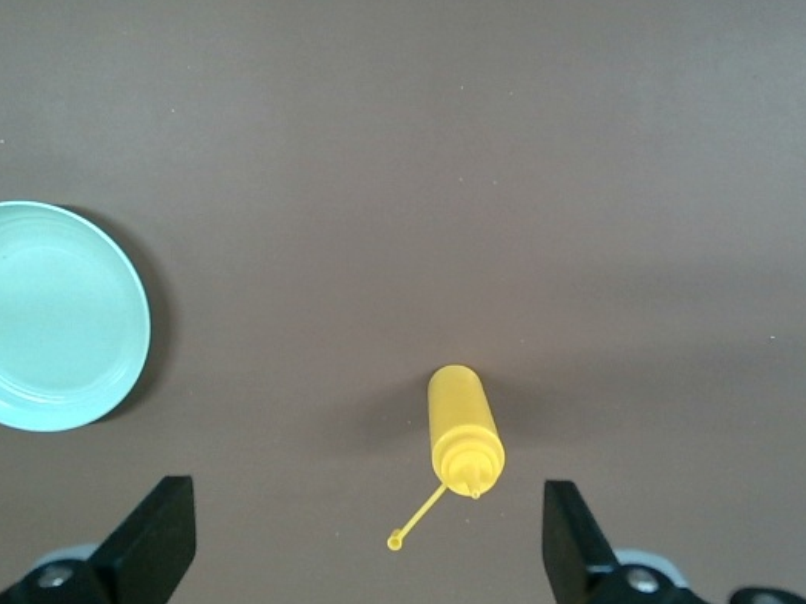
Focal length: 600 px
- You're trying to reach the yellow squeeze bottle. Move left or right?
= right
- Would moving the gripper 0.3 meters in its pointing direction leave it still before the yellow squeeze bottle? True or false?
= false
